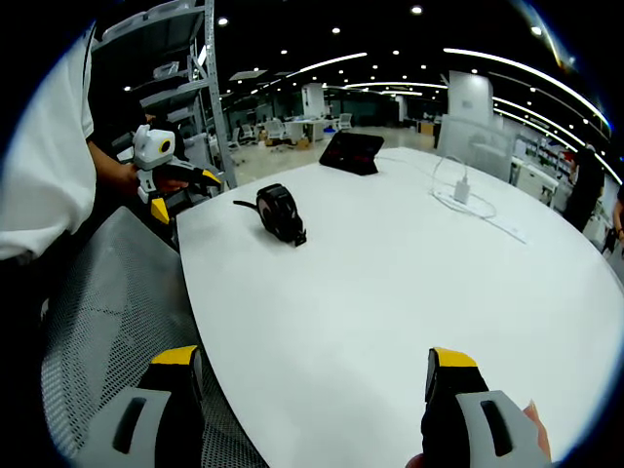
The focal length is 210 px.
Prompt: How far off is the spot at pixel (464, 141) from whoever took this picture? Use centimeters. Leave out the unit.
Response: 78.8

Prompt: Give me the range from the camera to the tape measure near (281, 214). Use centimeters. Leave out the unit.
Response: 31.8

Prompt: How far off is the spot at pixel (283, 97) from the tape measure near (281, 214)? Use centimeters. Leave out the unit.
Response: 632.8

Prompt: How far is the spot at pixel (283, 97) from where the picture was taken? Use centimeters. Leave out the unit.
Response: 486.5

Prompt: dist the spot at pixel (164, 158) to the spot at pixel (414, 84)? Use centimeters. Leave out the unit.
Response: 630.7

